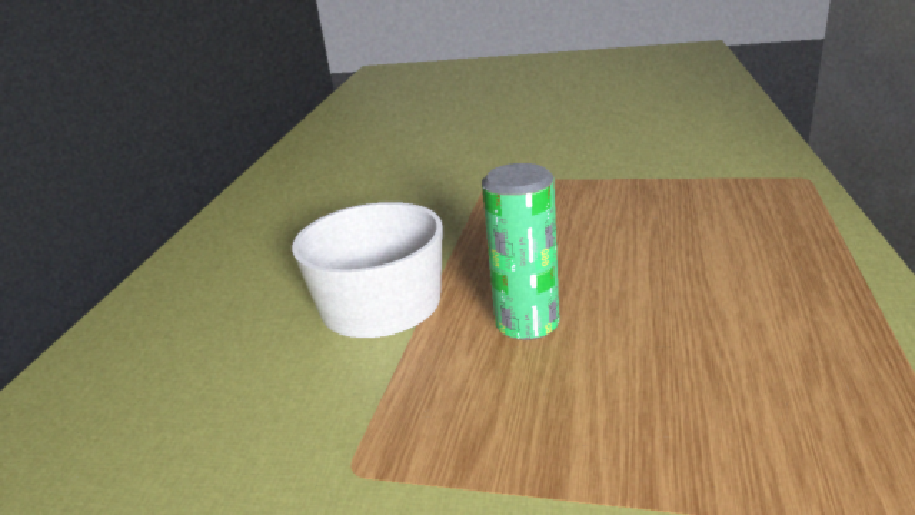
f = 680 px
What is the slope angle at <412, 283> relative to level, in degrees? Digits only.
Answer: 82
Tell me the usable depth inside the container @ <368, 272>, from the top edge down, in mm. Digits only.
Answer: 66
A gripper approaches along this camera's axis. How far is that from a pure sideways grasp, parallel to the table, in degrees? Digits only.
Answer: 29
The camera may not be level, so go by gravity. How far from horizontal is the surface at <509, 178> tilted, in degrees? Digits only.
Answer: 0
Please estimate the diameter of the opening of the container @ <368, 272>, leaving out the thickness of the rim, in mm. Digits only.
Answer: 120
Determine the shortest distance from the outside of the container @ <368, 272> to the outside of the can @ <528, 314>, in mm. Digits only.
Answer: 49
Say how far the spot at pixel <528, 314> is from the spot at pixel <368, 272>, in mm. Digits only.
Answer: 129
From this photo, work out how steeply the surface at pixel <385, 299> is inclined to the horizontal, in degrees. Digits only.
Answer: 82
